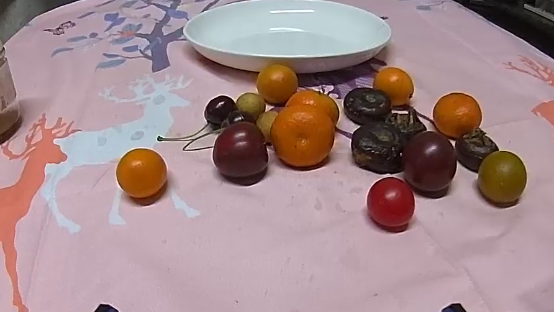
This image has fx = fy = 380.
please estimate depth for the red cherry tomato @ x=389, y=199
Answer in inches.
The red cherry tomato @ x=389, y=199 sits about 8.8 inches away.
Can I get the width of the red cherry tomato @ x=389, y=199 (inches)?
1.2 inches, roughly.
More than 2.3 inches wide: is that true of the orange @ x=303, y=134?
No
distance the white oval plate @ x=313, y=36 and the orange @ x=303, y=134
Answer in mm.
Straight line: 281 millimeters.
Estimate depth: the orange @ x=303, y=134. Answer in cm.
The orange @ x=303, y=134 sits about 25.9 centimeters away.
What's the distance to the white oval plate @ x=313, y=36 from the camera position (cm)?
It's 47.7 centimeters away.
